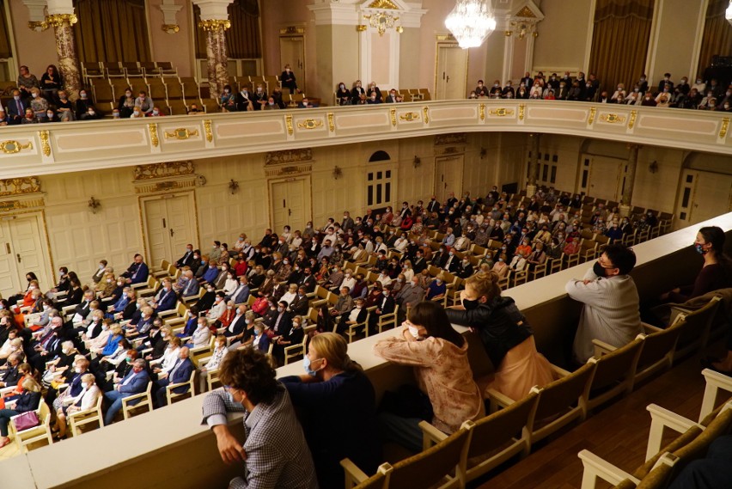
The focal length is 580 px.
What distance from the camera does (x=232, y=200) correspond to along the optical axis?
14.5 m

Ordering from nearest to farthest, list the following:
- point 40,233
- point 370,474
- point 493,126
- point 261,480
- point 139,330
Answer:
1. point 261,480
2. point 370,474
3. point 139,330
4. point 40,233
5. point 493,126

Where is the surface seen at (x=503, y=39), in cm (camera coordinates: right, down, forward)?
(455, -681, 1909)

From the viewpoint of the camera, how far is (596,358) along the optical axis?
11.5 ft

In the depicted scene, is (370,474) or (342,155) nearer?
(370,474)

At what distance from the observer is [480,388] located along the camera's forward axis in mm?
3484

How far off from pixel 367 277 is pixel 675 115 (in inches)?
338

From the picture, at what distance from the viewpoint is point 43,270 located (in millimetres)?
12250

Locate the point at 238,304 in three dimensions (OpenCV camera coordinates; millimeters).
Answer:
(-2333, 1100, 10523)

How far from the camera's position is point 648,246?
4949mm

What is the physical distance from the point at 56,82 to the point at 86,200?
2518mm

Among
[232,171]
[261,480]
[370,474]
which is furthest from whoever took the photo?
[232,171]

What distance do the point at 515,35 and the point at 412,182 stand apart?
6.18 meters

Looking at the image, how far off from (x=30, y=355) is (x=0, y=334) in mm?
724

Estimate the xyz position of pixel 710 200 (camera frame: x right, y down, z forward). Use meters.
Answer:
(9.66, -1.23, 16.11)

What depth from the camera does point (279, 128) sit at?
532 inches

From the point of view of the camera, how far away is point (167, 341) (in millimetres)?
8641

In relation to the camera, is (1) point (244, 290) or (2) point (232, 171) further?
(2) point (232, 171)

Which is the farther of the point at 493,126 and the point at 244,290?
the point at 493,126

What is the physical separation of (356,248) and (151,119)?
5.05 meters

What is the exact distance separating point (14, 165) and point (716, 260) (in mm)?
10788

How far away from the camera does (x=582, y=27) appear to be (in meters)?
18.0

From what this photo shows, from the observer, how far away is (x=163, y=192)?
13.4 meters
